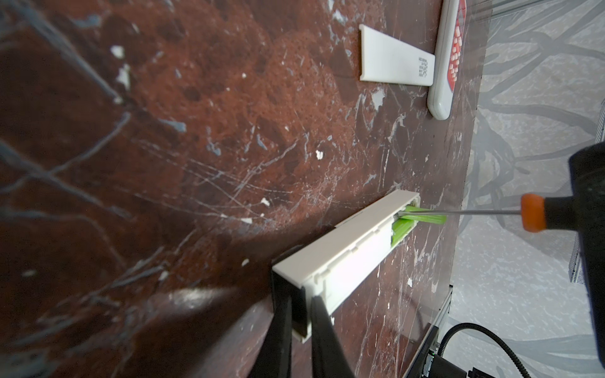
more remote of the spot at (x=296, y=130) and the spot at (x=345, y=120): spot at (x=345, y=120)
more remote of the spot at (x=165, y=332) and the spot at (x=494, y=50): spot at (x=494, y=50)
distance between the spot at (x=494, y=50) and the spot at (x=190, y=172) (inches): 32.5
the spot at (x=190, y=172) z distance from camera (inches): 2.8
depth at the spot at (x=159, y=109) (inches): 2.5
